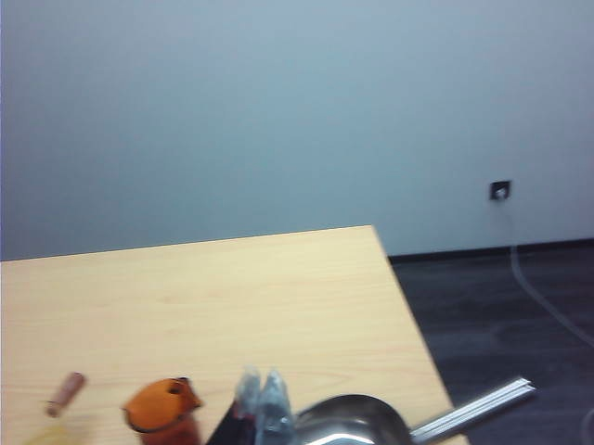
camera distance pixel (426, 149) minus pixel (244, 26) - 0.26m
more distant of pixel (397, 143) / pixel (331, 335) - Pixel (397, 143)
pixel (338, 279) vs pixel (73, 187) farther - Pixel (73, 187)
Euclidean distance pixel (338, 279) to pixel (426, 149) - 1.36m
